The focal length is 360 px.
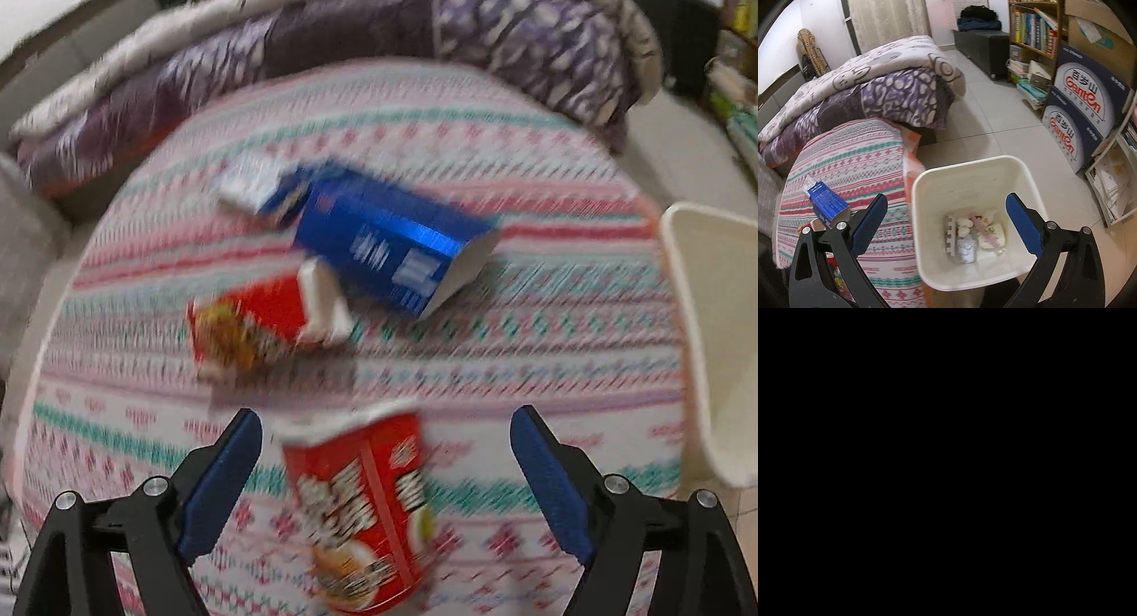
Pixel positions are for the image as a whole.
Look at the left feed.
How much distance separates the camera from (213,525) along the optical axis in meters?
0.07

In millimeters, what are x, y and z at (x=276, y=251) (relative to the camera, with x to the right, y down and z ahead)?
(-78, -43, 262)

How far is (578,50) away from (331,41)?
346mm

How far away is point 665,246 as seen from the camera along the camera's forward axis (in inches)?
7.74

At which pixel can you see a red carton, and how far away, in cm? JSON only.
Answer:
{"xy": [256, 324], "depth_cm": 18.3}

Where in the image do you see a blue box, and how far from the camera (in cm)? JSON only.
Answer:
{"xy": [389, 249], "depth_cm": 19.1}

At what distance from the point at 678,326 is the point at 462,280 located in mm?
149

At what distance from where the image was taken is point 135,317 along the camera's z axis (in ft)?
0.87

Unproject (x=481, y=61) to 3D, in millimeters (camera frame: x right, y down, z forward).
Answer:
(139, -343, 390)

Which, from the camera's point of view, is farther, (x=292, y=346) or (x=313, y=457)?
(x=292, y=346)

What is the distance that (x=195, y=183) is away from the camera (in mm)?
341

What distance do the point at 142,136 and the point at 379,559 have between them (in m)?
0.83

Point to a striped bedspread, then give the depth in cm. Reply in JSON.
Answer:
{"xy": [538, 353], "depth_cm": 18.2}

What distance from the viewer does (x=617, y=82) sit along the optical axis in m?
0.34

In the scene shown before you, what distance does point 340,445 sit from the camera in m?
0.12

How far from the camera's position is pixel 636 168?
1.894ft

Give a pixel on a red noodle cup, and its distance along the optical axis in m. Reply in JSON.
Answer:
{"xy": [365, 514], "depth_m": 0.115}

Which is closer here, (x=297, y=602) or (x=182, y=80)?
(x=297, y=602)

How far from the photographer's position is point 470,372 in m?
0.18

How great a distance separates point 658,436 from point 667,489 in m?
0.03

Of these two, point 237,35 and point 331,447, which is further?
point 237,35
